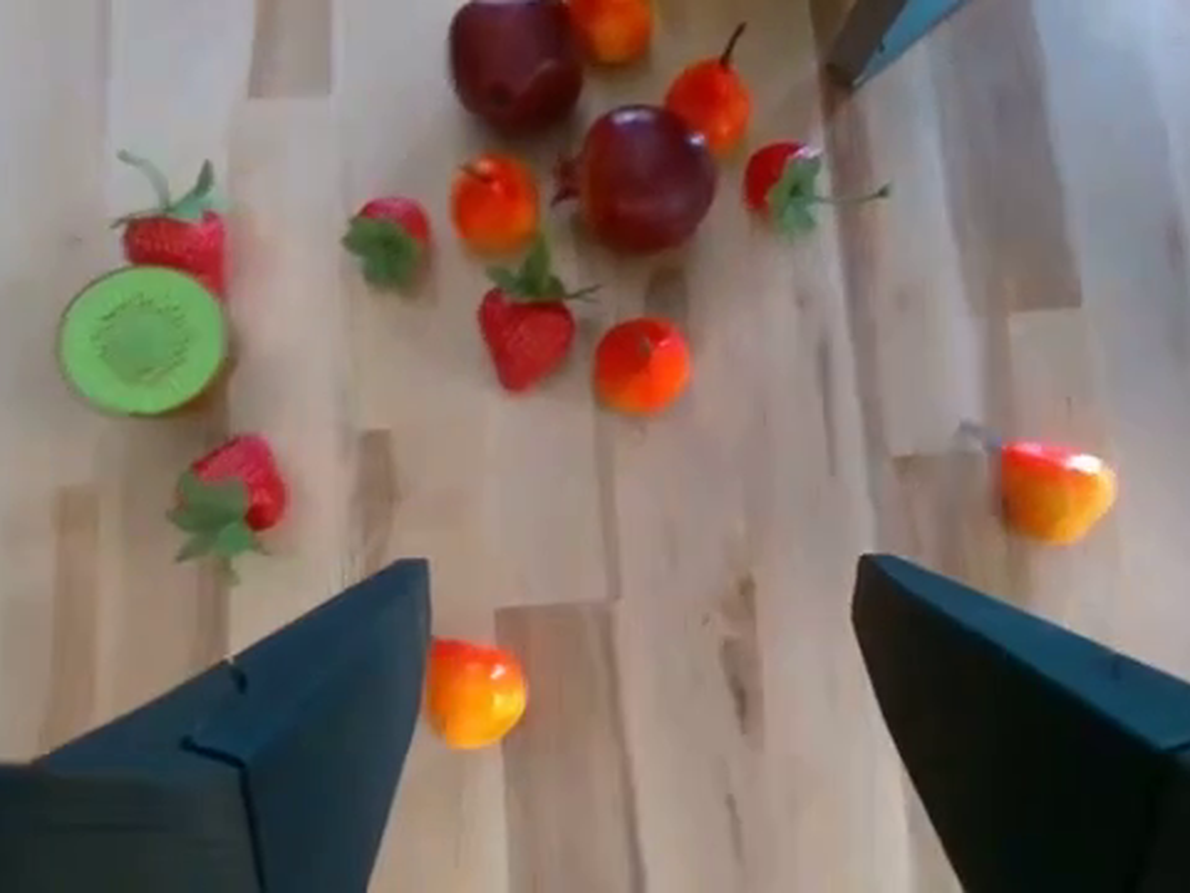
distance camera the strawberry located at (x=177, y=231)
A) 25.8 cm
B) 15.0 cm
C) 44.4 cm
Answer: A)
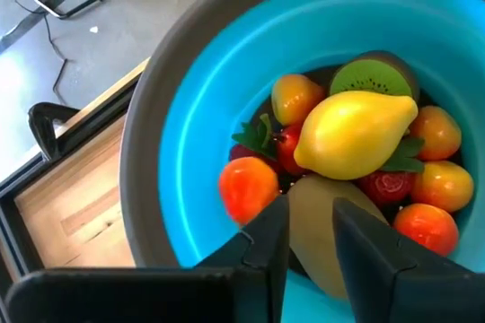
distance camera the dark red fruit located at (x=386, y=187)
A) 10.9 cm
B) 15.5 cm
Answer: B)
